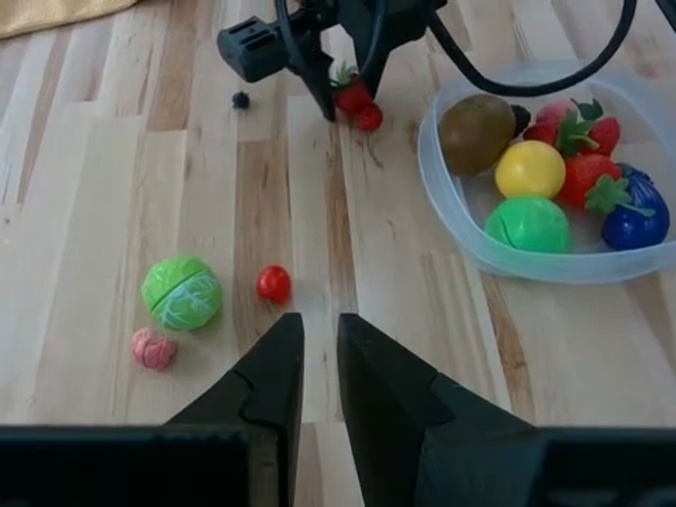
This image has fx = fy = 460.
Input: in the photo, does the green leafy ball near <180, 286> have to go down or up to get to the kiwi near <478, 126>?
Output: Up
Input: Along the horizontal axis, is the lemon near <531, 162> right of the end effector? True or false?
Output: True
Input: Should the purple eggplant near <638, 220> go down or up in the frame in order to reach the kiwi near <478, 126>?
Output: Up
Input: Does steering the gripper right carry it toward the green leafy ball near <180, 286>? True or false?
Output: False
